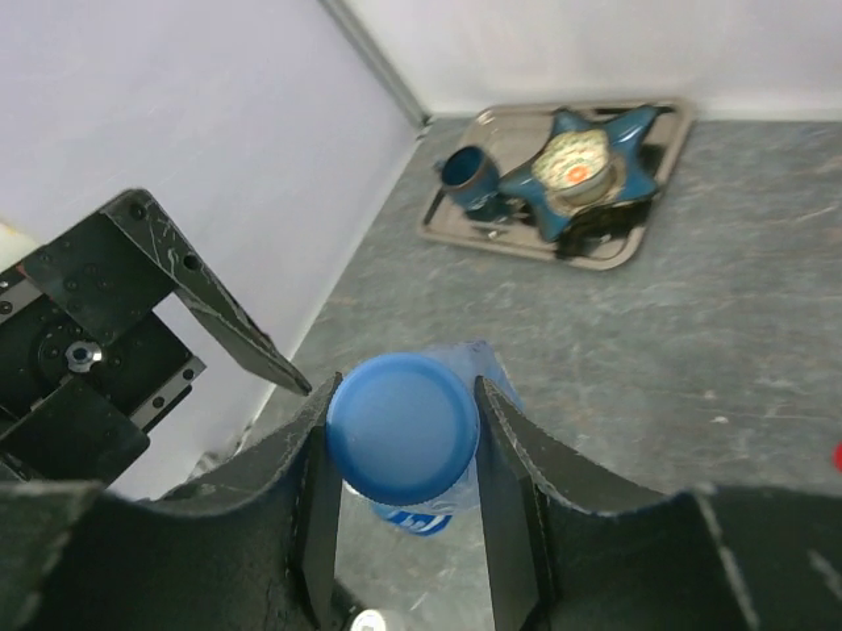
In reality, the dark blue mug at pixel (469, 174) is 7.8cm wide.
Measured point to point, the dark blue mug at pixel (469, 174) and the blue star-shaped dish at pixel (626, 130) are 22.4cm apart.
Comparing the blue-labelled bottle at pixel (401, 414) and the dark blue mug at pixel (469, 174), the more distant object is the dark blue mug.
